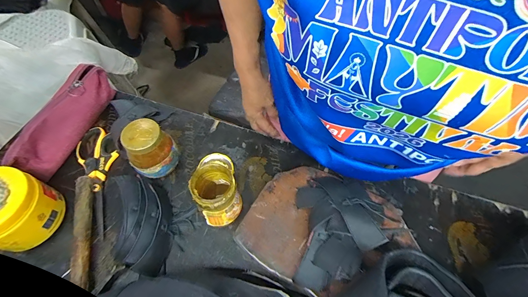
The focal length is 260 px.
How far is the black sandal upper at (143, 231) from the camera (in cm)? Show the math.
Edges: (139, 176), (139, 273)
True span ~ 14.2 cm
Span in pixels = 273 - 176 = 97 px
Distance = focal length * true span / span in pixels = 260 * 14.2 / 97 = 38.1 cm
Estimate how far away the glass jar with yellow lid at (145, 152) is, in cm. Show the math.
Edges: (126, 125), (172, 171)
True span ~ 10.0 cm
Span in pixels = sqrt((172 - 126)**2 + (171 - 125)**2) = 65 px
Distance = focal length * true span / span in pixels = 260 * 10.0 / 65 = 40.0 cm
